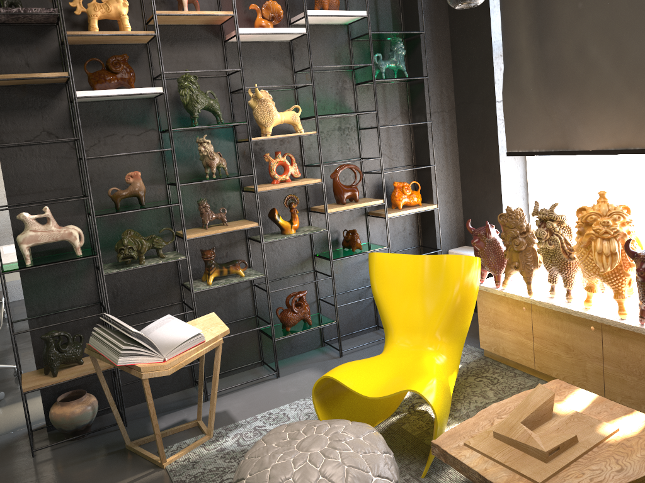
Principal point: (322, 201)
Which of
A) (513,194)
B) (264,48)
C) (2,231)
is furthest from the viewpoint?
(513,194)

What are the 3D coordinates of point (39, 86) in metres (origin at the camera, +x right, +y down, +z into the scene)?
(-1.64, -0.66, 3.22)

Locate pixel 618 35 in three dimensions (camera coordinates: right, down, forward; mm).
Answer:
(1709, -959, 3220)

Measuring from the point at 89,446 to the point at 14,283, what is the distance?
1.03 m

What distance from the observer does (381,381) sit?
2.77 meters

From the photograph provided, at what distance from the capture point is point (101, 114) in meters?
3.39

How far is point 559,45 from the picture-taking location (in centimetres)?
354

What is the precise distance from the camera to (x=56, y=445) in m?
3.19

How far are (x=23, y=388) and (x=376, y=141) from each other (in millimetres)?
2867

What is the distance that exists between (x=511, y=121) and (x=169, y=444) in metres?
3.06

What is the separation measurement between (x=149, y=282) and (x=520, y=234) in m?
2.33

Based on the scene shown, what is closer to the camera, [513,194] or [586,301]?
[586,301]

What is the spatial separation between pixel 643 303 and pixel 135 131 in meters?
2.97

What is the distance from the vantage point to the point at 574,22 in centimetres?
344

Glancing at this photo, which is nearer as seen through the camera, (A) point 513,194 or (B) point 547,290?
(B) point 547,290

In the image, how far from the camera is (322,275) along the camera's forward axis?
4.20 meters

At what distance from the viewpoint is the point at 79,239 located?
3374mm

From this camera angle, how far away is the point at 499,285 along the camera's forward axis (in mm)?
3501

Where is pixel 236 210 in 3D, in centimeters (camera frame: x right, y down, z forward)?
(-59, 6, 384)

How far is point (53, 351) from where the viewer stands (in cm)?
315

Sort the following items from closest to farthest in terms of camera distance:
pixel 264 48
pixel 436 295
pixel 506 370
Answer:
pixel 436 295 → pixel 506 370 → pixel 264 48

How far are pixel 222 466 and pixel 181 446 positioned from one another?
1.16 ft

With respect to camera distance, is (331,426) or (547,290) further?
(547,290)
